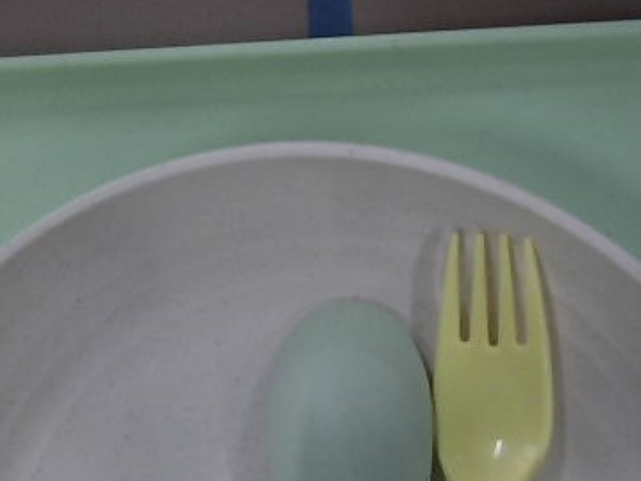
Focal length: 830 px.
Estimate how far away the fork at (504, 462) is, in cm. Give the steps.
Physical size ≈ 2.1 cm
Edges: (440, 462), (541, 462)
Size in pixels = 541 - 440 = 101 px
Depth = focal length · physical size / size in pixels = 830 · 2.1 / 101 = 17.3 cm
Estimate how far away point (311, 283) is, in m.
0.183
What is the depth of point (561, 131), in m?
0.186
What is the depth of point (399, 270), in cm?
18.1
